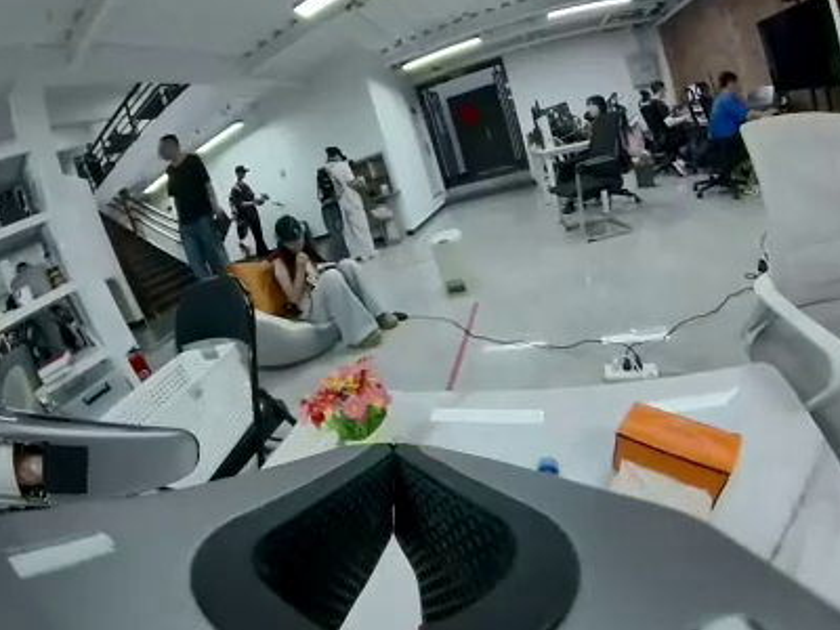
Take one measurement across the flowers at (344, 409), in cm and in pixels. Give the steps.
Actual span ~ 12.4 cm
Edge pixels: (324, 430), (378, 376)
Span in the image = sqrt((378 - 324)**2 + (430 - 376)**2) = 76 px
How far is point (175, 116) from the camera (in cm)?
373.1
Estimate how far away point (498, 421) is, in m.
0.537
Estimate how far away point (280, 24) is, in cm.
263.3
